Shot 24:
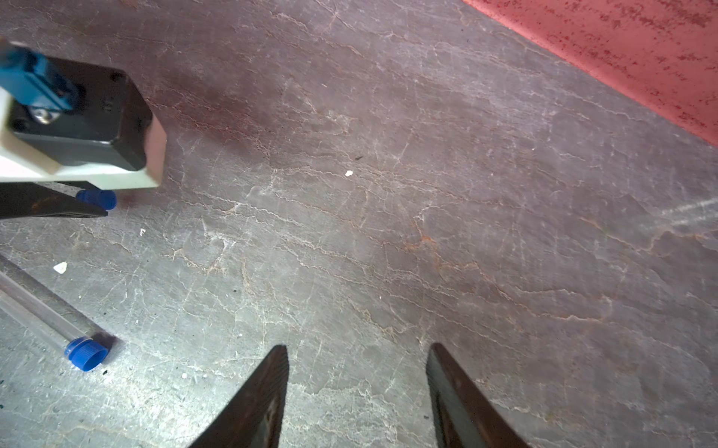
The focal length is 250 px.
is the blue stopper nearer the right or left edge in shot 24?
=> left
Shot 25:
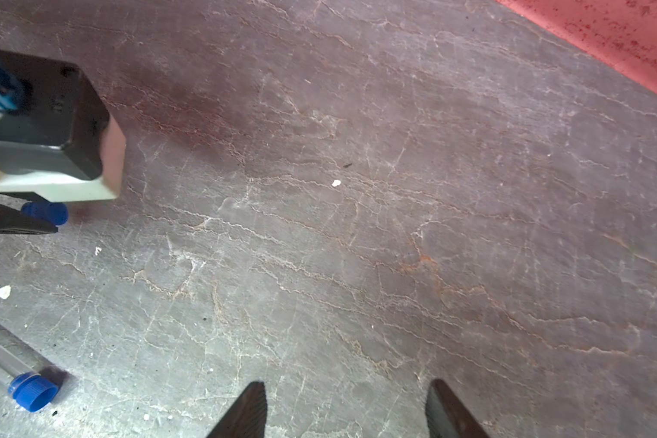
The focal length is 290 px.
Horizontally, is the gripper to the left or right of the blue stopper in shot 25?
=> right
